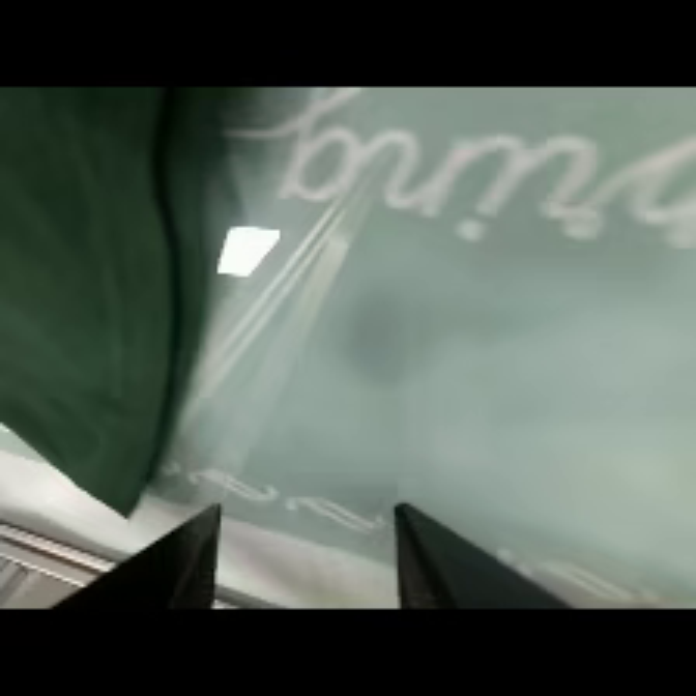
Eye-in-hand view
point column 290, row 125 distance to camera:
154 mm
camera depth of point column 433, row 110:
140 mm
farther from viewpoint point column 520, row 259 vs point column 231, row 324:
point column 231, row 324
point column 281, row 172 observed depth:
163 mm
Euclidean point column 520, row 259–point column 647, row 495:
77 mm
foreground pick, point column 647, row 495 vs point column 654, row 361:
point column 654, row 361
